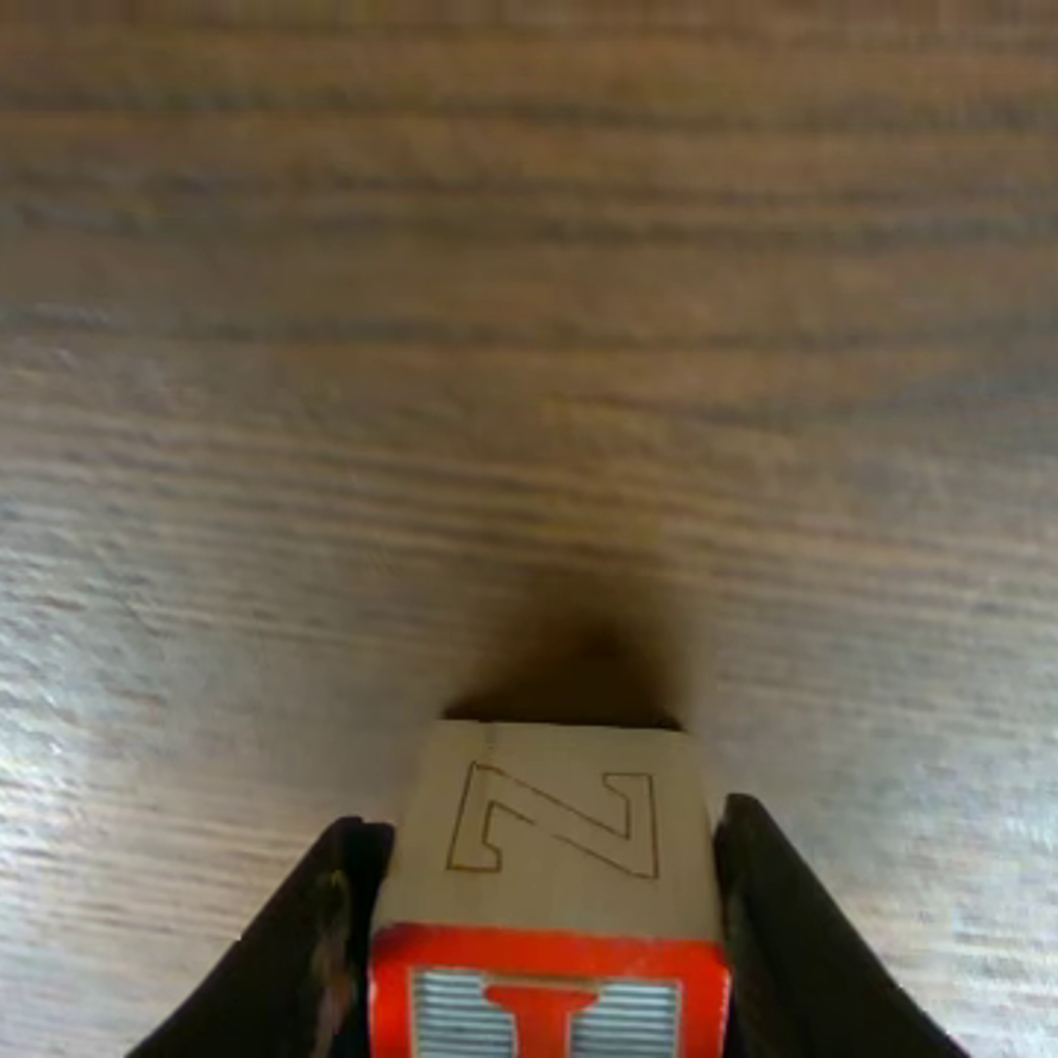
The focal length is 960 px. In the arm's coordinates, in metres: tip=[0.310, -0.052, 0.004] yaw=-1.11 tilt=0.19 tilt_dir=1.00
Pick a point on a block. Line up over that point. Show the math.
Block: pixel (545, 912)
Going straight down, the gripper lands at: (514, 868)
Error right in the image ≈ 0.004 m
Error up in the image ≈ 0.008 m, after correcting for the viewing angle (in raw pixels, the point is below the landing spot)
Image right, in the arm's axes = (cos(yaw), sin(yaw)) = (cos(-1.11), sin(-1.11)) = (0.445, -0.896)
Image up, in the arm's axes = (-sin(yaw), cos(yaw)) = (0.896, 0.445)
Move = error right * image right + error up * image up = 0.004 * (0.445, -0.896) + 0.008 * (0.896, 0.445) = (0.009, 0.000) m
New position = tip + move = (0.310, -0.052) + (0.009, 0.000) = (0.319, -0.052) m
Distance to move = sqrt(0.009^2 + 0.000^2) = 0.009 m
Already lined up (within 0.02 m)? 0.009 < 0.02, so yes
